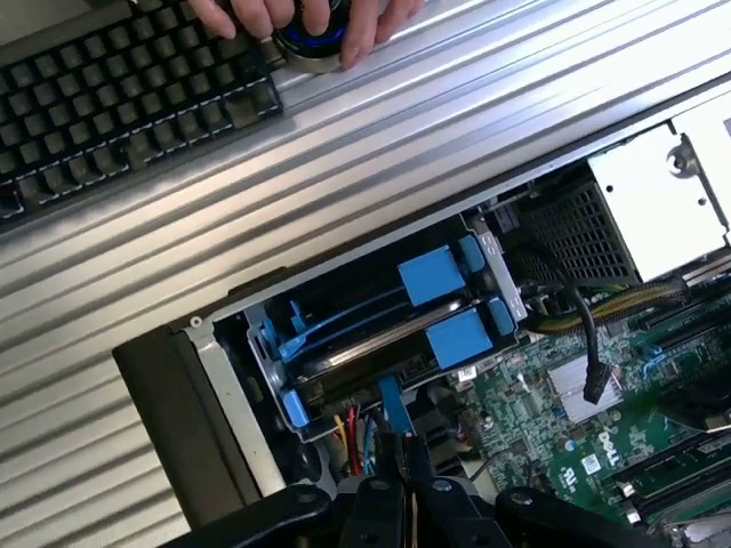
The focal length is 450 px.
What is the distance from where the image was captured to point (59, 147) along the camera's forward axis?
33.0cm

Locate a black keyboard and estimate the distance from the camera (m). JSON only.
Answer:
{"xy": [114, 103], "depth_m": 0.333}

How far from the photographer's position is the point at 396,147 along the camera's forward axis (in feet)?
1.229

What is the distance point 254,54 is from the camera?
33.9 centimetres

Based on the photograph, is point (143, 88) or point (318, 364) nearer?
point (318, 364)

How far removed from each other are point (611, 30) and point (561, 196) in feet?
0.817

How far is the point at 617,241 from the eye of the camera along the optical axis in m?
0.206

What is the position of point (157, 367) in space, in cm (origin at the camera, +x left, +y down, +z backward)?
(9.0, 3.8, -19.3)

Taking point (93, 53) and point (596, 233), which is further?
point (93, 53)

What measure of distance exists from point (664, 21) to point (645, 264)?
0.309 m

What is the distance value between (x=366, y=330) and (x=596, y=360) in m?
0.140

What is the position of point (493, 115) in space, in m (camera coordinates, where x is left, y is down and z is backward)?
(-0.109, -0.138, -0.377)

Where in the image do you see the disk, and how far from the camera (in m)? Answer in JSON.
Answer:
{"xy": [377, 343], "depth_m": 0.217}

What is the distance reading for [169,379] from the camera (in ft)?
0.635

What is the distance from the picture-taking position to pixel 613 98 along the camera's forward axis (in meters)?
0.380

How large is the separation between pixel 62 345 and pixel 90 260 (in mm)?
73

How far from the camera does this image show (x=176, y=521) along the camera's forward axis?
364 mm

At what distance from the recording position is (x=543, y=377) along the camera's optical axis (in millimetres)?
348

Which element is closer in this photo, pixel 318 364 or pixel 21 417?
pixel 318 364
